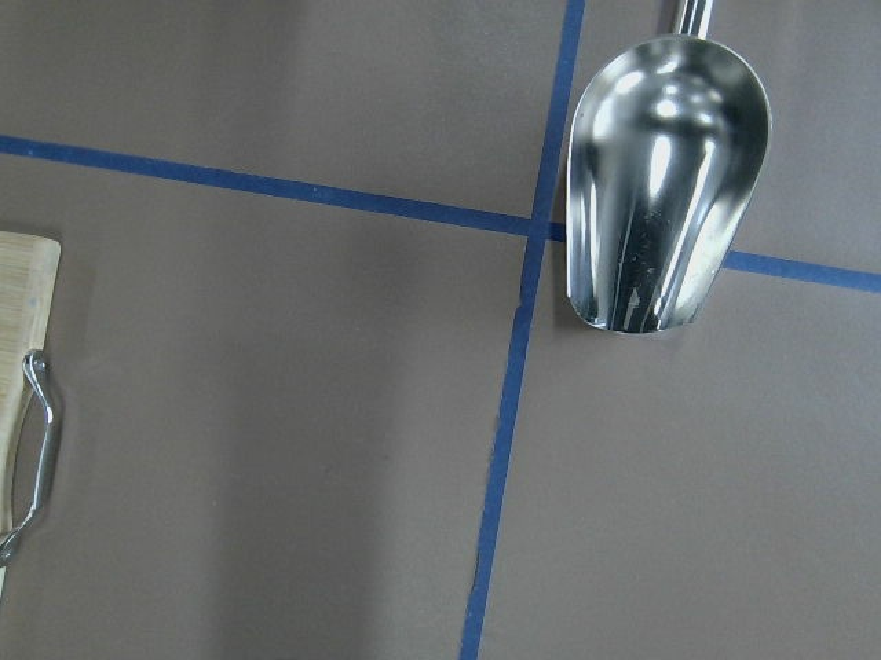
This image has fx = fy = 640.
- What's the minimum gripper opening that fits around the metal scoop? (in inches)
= 3.7
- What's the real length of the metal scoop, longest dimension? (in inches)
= 5.7
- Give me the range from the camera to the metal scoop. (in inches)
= 12.3
